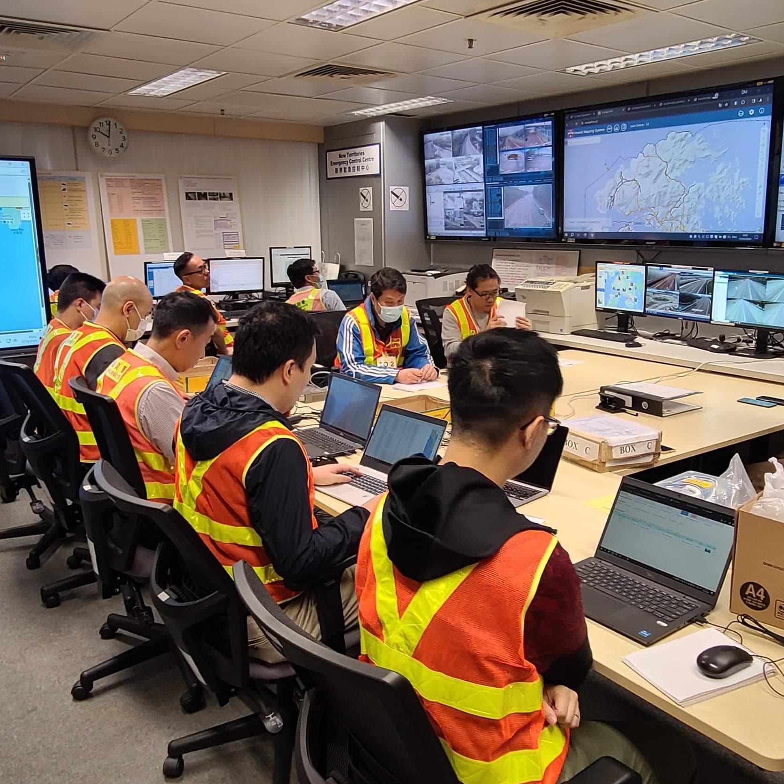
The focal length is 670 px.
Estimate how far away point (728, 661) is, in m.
1.265
